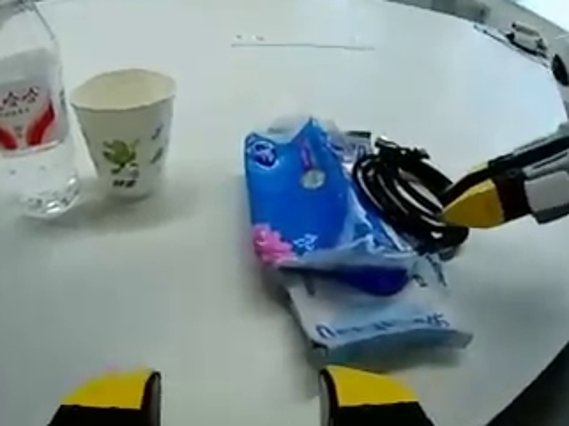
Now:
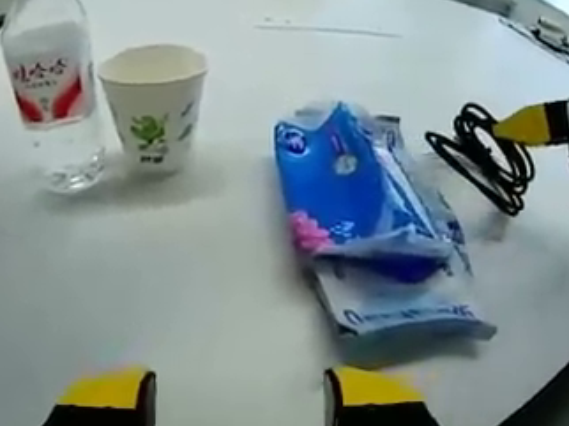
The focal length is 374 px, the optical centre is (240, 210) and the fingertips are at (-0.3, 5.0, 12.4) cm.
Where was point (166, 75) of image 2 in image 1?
[135, 100]
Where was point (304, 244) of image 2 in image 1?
[265, 257]
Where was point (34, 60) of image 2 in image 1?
[7, 89]
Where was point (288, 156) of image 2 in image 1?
[257, 168]
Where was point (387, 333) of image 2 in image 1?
[360, 346]
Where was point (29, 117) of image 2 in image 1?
[4, 145]
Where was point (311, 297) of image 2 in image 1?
[285, 313]
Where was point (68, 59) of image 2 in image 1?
[39, 87]
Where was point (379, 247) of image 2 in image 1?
[342, 259]
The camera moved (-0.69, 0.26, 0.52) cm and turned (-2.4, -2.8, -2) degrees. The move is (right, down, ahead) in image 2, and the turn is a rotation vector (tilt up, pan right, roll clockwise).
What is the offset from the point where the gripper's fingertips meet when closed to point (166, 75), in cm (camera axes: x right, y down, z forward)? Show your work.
In image 1: (135, 100)
Lens distortion: small
Corrected for the turn = (135, 100) rotated by (2.4, 2.8, 2) degrees = (157, 81)
Parallax in x = 157 - 166 = -9 px, too small to triangulate
Depth by eye ≈ 25.0 cm
Right of the camera ≈ -5.2 cm
Down from the camera ≈ -9.6 cm
Offset = (right, down, depth) - fingertips = (-5.2, -9.6, 25.0) - (-0.3, 5.0, 12.4) = (-4.9, -14.6, 12.6) cm
Between the fingers? no
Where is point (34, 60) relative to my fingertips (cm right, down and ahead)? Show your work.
In image 1: (7, 89)
Lens distortion: too large to triangulate
Depth by eye ≈ 17.4 cm
Right of the camera ≈ -11.5 cm
Down from the camera ≈ -8.3 cm
Offset = (right, down, depth) - fingertips = (-11.5, -8.3, 17.4) - (-0.3, 5.0, 12.4) = (-11.2, -13.3, 5.0) cm
Between the fingers? no
